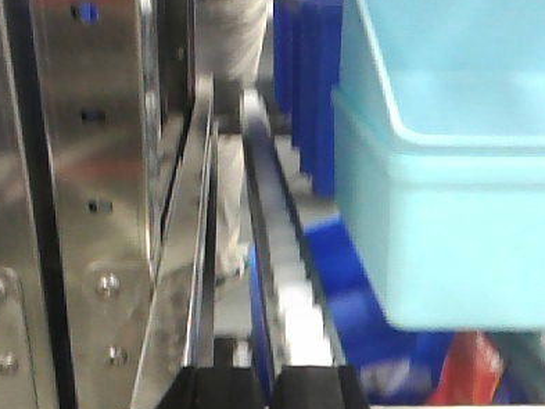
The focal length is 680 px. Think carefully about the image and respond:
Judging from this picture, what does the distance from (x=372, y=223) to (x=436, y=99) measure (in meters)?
0.157

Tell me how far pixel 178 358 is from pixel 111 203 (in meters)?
0.087

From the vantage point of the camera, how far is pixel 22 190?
33.1cm

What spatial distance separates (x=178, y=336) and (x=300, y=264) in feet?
0.467

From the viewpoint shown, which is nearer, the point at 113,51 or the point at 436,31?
the point at 113,51

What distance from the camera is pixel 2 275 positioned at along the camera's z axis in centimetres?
35.4

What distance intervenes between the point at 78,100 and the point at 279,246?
0.211 meters

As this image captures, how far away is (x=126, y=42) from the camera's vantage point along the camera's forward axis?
30.4 cm

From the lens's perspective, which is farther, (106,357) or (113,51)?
(106,357)

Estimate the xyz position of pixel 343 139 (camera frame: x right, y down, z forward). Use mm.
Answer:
(51, -47, 495)

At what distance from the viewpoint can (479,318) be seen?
0.387 meters

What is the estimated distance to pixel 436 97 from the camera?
519 millimetres

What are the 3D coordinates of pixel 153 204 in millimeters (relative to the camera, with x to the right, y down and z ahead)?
(-61, 0, 351)

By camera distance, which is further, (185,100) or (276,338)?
(185,100)

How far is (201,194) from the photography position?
533 millimetres

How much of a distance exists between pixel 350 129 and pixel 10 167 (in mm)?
227

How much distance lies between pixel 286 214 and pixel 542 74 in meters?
0.232

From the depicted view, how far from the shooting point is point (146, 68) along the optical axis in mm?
322

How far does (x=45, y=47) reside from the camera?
0.994ft

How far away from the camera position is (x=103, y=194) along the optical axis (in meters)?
0.340

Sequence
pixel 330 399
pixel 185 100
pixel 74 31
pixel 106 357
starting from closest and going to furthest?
pixel 330 399 < pixel 74 31 < pixel 106 357 < pixel 185 100

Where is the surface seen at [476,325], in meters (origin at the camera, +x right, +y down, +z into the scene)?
(0.115, 0.068, 0.390)

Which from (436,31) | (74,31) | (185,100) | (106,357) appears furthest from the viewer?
(185,100)
